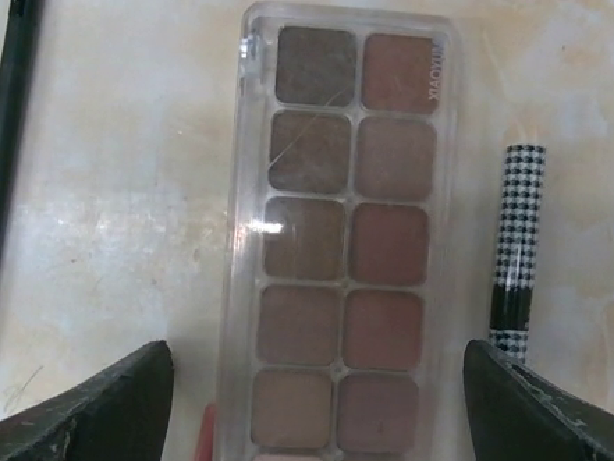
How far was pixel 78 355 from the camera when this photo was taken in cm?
15.2

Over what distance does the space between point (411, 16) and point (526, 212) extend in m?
0.058

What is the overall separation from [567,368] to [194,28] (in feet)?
0.422

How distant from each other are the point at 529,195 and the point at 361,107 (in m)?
0.047

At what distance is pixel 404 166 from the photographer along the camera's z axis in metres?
0.151

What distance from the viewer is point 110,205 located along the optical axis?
15.4 cm

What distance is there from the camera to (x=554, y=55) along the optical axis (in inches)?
6.07

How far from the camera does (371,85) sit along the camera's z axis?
0.152 m

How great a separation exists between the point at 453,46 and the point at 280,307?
7.9 cm

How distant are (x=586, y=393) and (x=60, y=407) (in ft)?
0.411

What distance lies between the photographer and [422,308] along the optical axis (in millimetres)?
151

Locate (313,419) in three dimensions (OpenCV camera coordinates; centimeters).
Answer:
(0.2, 4.8, 15.0)

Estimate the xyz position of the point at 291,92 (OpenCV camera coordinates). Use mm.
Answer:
(-4, -34, 153)

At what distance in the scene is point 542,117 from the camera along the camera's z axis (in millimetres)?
153

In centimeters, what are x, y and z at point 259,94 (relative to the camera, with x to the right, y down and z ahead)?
(-1.2, -3.4, 15.4)

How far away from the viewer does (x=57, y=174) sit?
15.4 cm

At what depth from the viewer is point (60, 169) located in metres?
0.154

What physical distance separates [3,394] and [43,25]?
0.305 feet
